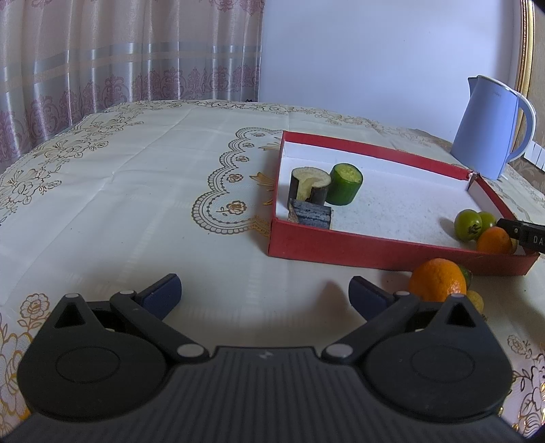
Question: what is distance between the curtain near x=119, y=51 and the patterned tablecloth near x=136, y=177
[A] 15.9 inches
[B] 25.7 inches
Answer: B

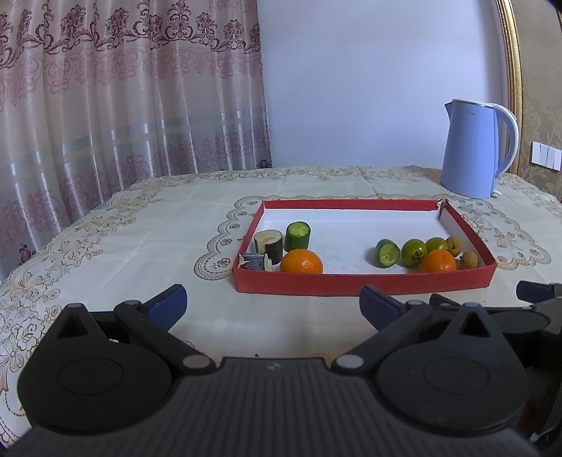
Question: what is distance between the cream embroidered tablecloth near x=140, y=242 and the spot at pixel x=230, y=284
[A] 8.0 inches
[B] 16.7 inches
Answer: A

